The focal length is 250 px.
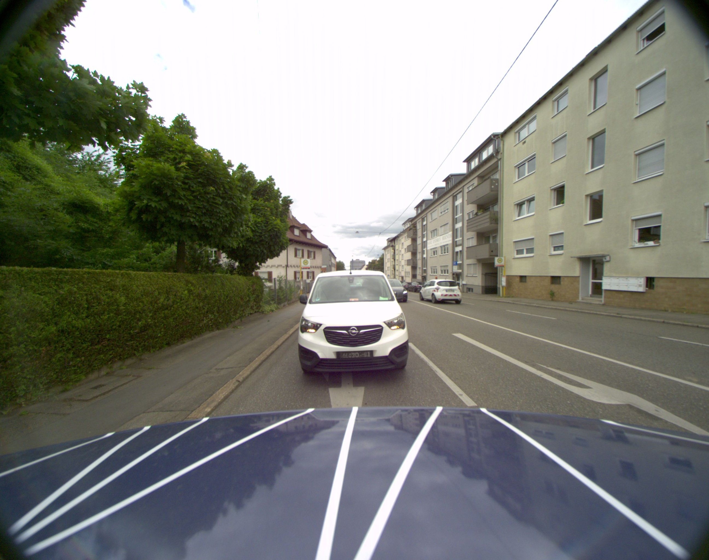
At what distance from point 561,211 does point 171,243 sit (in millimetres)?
19384

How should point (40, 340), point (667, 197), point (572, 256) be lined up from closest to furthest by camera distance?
point (40, 340), point (667, 197), point (572, 256)

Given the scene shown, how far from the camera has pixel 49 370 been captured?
3097 millimetres

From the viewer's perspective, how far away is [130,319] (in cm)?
418

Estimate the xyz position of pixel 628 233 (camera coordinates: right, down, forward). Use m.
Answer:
(12.58, -2.29, 11.49)

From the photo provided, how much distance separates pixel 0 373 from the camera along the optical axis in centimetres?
266

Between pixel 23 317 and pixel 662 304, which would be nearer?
pixel 23 317

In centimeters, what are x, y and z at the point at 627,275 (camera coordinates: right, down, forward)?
(1259, -32, 1153)

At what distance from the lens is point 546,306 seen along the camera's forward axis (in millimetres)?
14171

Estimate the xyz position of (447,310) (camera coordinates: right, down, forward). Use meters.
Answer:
(4.66, 1.41, 12.63)

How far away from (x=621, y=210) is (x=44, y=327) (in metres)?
18.9

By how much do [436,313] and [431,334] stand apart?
4614 millimetres

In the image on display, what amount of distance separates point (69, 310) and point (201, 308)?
2.93 metres

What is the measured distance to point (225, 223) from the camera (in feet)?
19.5

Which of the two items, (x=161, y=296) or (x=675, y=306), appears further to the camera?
(x=675, y=306)

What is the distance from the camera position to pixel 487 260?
23.2 m

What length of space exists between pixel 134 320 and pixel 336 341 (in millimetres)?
3571

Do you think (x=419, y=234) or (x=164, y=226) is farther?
(x=419, y=234)

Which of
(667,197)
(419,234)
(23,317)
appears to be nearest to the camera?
(23,317)

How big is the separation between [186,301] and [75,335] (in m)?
2.28

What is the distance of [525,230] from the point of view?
18.2 meters

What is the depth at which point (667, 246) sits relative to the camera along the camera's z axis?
33.1 ft

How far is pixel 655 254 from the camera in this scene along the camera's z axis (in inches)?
413
